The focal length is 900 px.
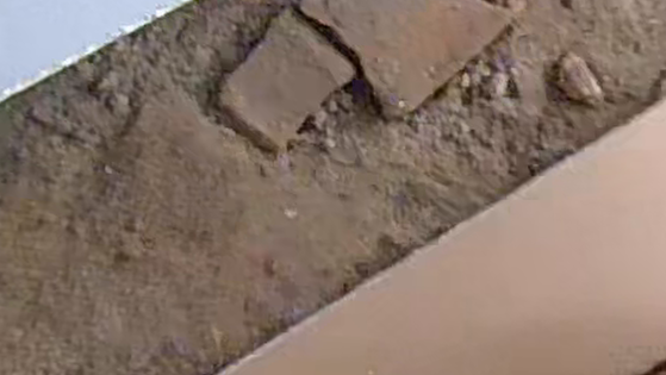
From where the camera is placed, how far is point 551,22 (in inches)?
16.17

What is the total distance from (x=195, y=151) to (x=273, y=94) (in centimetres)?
4.2

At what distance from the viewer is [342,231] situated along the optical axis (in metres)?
0.417

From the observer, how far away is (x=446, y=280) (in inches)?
15.55

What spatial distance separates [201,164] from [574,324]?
179 mm

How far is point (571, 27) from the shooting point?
411mm

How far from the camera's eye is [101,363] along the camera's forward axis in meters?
0.404

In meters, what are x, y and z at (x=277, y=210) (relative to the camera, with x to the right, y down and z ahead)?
(-0.024, 0.010, 0.412)

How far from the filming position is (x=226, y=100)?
41.1cm

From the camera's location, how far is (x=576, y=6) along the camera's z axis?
16.18 inches

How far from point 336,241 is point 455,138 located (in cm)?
7.2

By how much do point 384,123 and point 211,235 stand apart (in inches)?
3.56

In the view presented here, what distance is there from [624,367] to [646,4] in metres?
0.170

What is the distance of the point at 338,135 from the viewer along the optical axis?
0.413m

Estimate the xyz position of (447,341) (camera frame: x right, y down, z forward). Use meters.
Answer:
(0.051, 0.067, 0.400)

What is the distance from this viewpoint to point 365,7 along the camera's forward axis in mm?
404

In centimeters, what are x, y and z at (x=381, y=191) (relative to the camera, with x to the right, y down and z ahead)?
(2.3, 0.2, 41.8)

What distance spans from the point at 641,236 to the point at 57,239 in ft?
0.829
